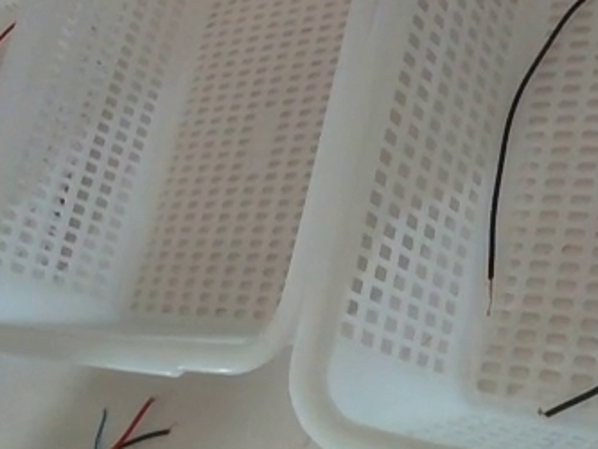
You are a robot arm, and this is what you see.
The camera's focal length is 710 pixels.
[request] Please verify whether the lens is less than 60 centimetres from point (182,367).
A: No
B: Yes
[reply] B
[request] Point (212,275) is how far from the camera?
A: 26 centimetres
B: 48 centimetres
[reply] B
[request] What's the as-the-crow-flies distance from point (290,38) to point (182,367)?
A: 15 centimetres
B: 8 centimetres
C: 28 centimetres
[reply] C
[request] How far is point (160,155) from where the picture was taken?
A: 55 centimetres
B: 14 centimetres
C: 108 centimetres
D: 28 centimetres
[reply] A
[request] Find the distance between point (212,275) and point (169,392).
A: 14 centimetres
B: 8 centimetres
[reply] B
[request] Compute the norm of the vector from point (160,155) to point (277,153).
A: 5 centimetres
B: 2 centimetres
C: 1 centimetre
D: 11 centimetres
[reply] D
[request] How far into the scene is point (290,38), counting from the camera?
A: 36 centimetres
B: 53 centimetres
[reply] B
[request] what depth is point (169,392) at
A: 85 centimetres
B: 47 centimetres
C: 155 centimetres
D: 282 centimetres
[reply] B
